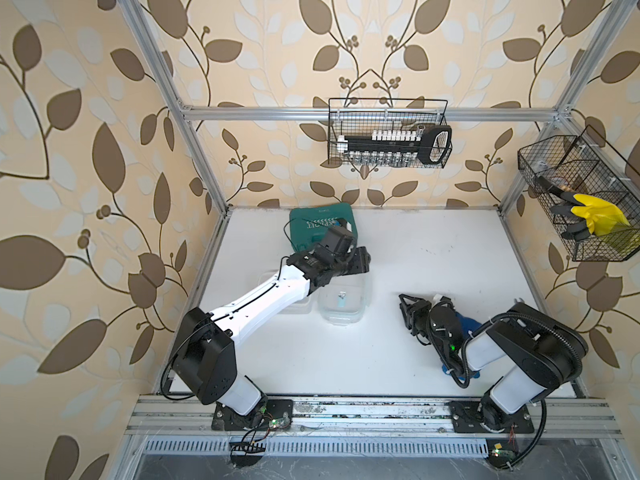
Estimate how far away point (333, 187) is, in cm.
119.3
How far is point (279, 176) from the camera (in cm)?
115.0
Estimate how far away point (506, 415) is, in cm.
63.0
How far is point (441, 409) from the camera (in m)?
0.767
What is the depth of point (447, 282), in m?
1.010
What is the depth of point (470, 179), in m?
1.147
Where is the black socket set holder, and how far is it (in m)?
(385, 149), 0.866 m
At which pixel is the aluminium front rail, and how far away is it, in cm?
(163, 417), 76.4 cm
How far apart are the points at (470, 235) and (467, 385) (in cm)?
64.1
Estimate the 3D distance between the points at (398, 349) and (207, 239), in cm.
83.7
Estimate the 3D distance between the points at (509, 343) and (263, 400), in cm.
52.4
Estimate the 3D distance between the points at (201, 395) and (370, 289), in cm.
59.5
